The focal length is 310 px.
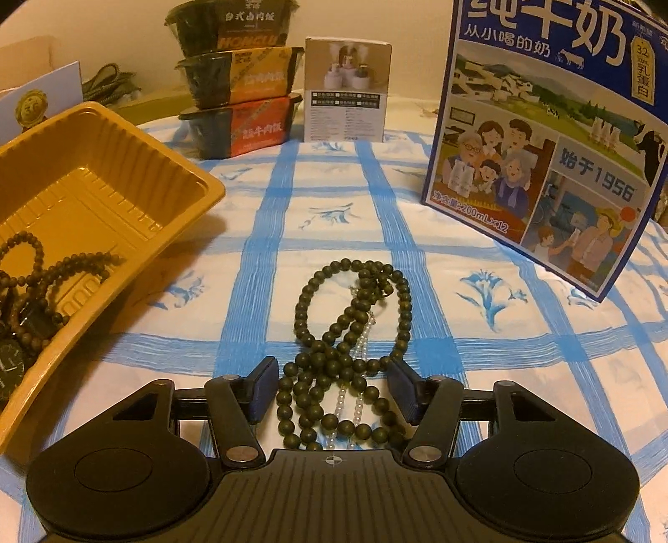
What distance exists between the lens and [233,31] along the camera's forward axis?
299 mm

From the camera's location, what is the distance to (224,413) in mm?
73

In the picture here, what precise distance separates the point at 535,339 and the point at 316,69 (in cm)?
44.7

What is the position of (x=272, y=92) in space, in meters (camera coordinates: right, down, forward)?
(-0.093, -0.300, 0.402)

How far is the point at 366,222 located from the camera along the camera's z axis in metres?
0.281

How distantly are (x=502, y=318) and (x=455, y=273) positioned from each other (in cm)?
5.2

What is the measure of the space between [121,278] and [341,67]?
42.1 cm

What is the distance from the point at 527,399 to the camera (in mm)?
74

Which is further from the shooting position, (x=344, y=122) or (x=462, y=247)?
(x=344, y=122)

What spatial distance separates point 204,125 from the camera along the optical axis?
0.376 meters

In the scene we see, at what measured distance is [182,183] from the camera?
23.0 cm

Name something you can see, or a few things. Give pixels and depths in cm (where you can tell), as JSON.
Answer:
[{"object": "dark green bead necklace", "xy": [320, 347]}, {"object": "small white box", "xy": [347, 92], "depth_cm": 41.1}, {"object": "thin pearl strand", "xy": [362, 341]}, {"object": "wristwatch", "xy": [8, 359]}, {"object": "dark blue milk carton", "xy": [543, 138], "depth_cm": 19.7}]

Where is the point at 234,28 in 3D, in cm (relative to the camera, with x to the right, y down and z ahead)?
(-13.4, -35.2, 29.7)

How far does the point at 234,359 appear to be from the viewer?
0.167m

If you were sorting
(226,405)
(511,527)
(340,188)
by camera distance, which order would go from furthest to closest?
(340,188), (226,405), (511,527)

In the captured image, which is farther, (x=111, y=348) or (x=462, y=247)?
(x=462, y=247)

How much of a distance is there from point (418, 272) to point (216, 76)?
14.63 inches

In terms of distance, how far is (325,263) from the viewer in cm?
23.2
